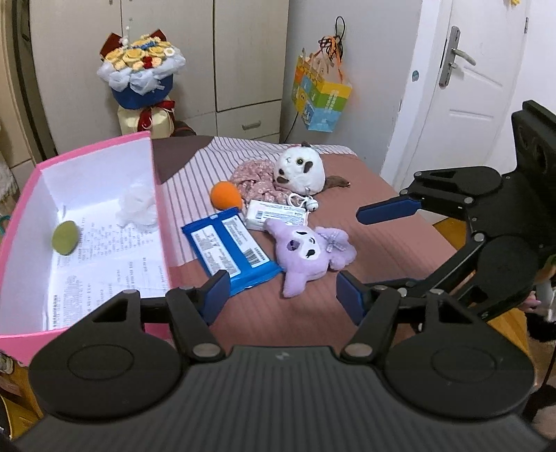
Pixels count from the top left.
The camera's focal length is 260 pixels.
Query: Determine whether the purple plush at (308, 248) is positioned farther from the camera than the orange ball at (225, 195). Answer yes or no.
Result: No
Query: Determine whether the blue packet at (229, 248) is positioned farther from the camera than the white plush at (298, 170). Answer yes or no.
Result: No
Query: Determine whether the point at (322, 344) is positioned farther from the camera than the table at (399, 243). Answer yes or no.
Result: No
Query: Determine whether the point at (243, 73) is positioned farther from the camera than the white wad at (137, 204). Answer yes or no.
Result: Yes
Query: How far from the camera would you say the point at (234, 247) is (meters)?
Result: About 0.303 meters
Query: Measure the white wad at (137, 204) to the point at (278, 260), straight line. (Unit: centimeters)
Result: About 20.0 centimeters
